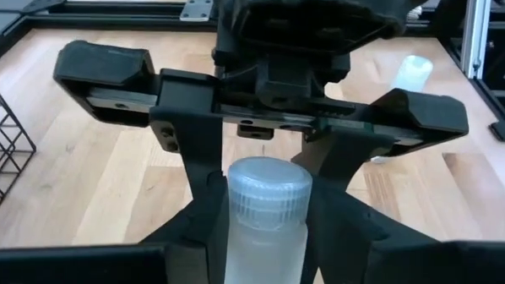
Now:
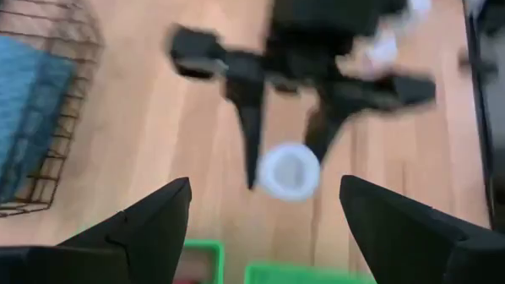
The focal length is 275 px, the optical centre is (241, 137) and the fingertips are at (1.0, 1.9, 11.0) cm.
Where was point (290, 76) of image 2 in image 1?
[259, 107]
